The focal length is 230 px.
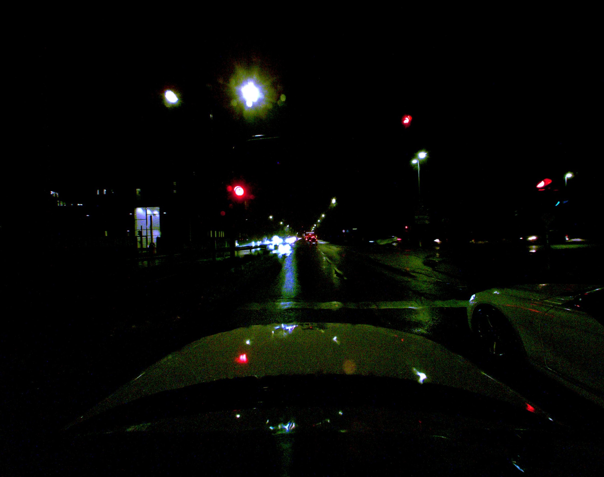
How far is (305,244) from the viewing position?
139ft

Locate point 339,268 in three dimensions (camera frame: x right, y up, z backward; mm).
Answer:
(1628, -1525, -11001)

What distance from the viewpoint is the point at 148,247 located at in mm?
34506

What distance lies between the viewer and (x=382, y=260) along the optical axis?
567 inches

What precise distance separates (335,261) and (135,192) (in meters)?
45.5

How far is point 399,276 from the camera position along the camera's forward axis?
28.5 feet

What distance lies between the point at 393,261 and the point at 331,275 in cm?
611

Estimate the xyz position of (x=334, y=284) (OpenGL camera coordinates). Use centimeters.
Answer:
(91, -153, -738)

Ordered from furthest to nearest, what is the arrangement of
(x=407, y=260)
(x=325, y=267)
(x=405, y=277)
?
(x=407, y=260) → (x=325, y=267) → (x=405, y=277)

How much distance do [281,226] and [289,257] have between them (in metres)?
25.7

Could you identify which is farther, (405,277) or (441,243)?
(441,243)

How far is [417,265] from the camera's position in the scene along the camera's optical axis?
11467 millimetres

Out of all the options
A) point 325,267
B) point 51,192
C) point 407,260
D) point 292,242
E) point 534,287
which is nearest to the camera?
point 534,287

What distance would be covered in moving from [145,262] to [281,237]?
1555 inches

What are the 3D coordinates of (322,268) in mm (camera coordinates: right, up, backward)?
(827, -1553, -11211)

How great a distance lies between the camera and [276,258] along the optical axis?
14.5 m

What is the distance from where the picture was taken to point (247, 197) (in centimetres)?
888

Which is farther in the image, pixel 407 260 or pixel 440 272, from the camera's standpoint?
pixel 407 260

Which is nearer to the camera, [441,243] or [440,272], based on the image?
[440,272]

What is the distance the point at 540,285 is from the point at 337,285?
498cm

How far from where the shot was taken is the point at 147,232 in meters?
28.2

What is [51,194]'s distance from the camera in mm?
2745

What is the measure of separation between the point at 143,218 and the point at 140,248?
377cm
